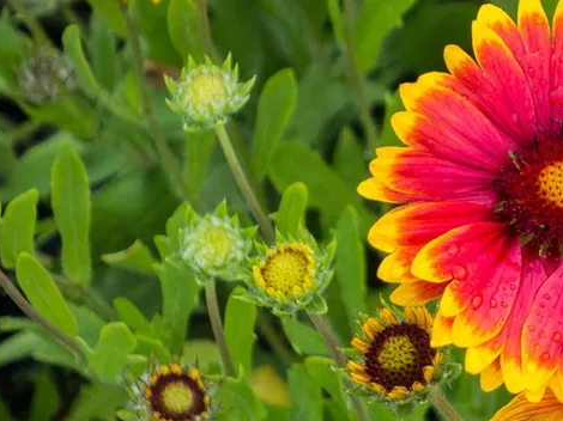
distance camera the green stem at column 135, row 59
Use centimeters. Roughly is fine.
The camera is 37 cm from the green stem at column 135, row 59.

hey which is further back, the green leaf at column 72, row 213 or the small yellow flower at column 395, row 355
The green leaf is deeper.

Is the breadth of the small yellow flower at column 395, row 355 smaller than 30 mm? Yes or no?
Yes.

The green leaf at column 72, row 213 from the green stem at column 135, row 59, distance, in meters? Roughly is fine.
Close to 0.03 m.

